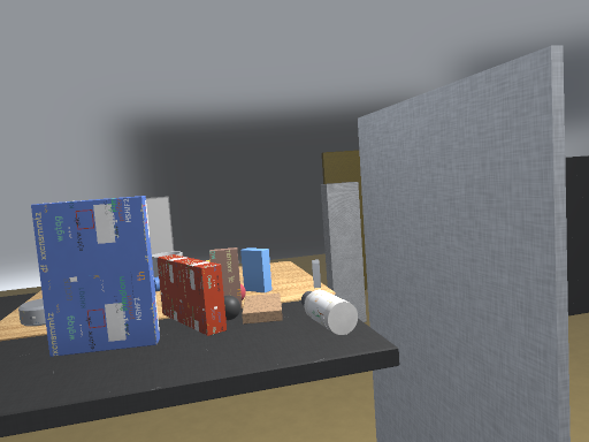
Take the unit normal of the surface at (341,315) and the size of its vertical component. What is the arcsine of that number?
around 0 degrees
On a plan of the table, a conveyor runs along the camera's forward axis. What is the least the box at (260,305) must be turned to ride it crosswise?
around 87 degrees
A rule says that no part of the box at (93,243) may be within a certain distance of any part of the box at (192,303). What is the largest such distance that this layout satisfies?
around 5.4 cm
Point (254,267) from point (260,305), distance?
around 18.0 cm
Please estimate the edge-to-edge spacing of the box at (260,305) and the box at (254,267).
around 8.4 cm
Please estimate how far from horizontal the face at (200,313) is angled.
around 90 degrees
